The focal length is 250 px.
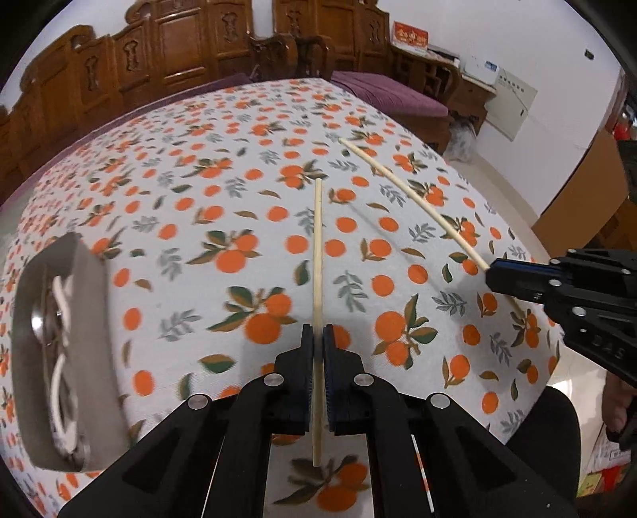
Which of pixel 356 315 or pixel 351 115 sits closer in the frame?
pixel 356 315

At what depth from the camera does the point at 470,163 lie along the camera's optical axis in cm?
138.6

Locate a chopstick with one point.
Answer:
(317,255)

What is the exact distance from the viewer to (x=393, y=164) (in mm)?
308

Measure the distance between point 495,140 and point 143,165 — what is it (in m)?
1.824

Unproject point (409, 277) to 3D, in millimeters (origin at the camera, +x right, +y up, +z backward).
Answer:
(83, -6, -211)

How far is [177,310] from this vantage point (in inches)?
6.91

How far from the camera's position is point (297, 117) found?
0.365 metres

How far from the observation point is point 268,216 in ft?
0.768

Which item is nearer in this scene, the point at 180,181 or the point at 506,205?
the point at 180,181

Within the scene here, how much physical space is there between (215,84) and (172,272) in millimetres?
1054

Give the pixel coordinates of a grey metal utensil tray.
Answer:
(100, 287)

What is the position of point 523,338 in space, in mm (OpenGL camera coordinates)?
(219, -72, -185)

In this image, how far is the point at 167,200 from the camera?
0.238 meters

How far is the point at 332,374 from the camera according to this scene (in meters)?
0.084

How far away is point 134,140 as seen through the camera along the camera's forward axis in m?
0.321

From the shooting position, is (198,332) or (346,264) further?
(346,264)

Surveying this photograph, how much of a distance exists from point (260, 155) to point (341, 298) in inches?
8.62

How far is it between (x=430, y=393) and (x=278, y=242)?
0.181 meters
